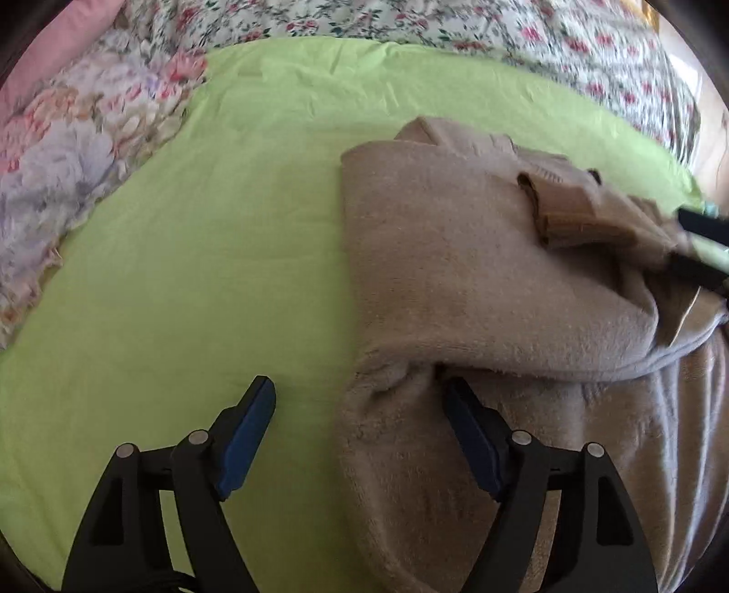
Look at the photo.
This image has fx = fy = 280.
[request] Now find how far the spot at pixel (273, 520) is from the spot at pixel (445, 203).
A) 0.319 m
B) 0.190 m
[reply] B
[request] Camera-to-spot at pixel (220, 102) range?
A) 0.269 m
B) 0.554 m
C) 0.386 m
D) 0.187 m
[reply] A
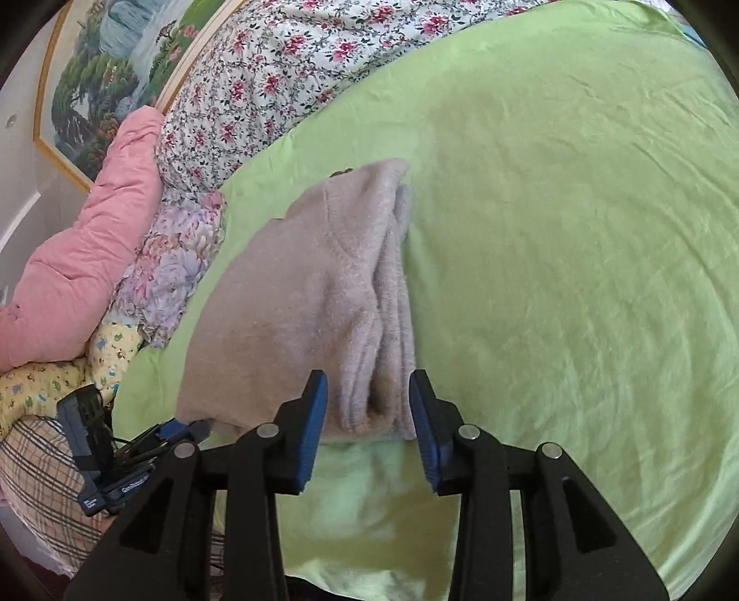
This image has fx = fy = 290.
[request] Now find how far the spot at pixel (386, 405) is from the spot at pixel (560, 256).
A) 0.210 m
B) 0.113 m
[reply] B
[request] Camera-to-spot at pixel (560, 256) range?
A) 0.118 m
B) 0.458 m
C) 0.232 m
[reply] A
